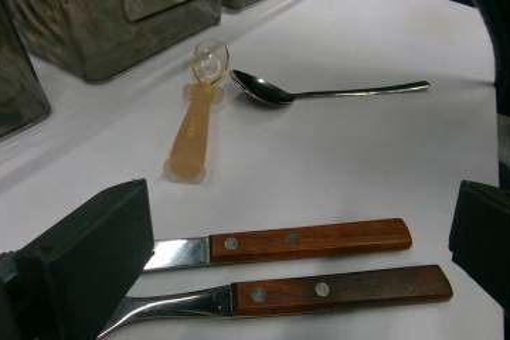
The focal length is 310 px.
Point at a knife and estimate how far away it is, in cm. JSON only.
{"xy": [410, 285], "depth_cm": 13.4}
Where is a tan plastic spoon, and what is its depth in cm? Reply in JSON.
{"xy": [184, 165], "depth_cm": 16.1}
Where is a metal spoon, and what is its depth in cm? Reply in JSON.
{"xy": [257, 88], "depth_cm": 21.7}
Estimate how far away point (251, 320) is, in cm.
12.5
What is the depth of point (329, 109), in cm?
23.3
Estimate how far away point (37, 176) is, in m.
0.155
